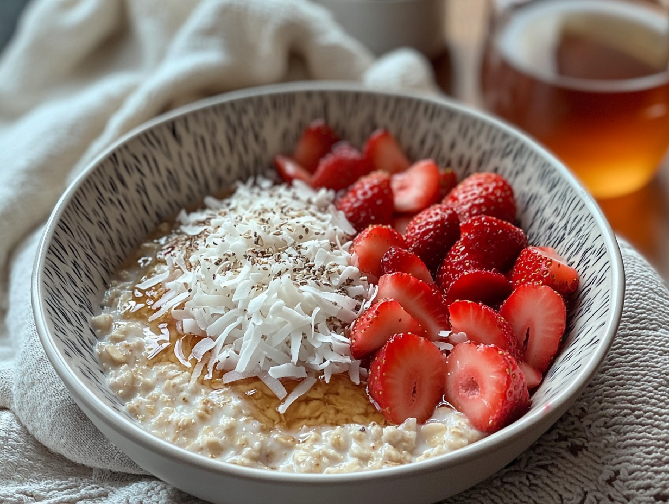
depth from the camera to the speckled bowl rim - 269 mm
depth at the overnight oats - 324 mm
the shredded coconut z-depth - 325 mm
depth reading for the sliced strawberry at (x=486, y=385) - 298 mm
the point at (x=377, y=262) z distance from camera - 341 mm
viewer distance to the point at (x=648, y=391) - 308 mm
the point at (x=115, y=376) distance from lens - 311 mm
